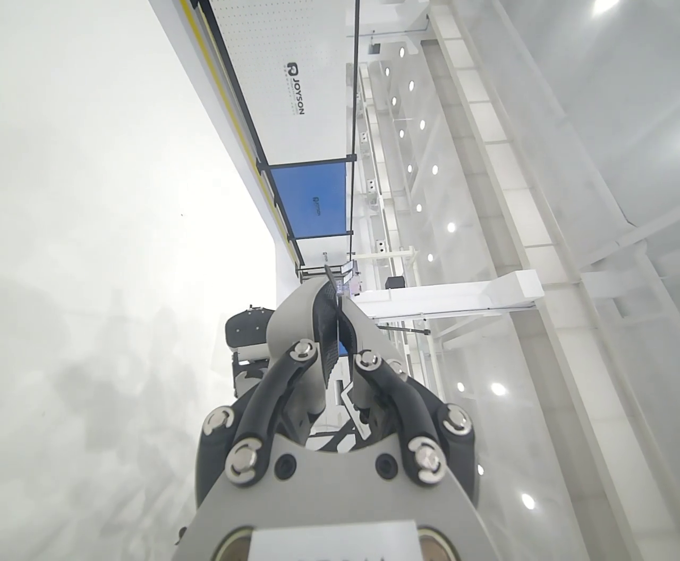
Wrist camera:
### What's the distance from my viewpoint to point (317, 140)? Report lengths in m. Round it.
Point (317, 140) sits about 1.8 m away.

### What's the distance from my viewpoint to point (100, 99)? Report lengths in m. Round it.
Point (100, 99) sits about 0.2 m away.

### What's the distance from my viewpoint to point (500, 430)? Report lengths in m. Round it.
Point (500, 430) sits about 3.4 m away.

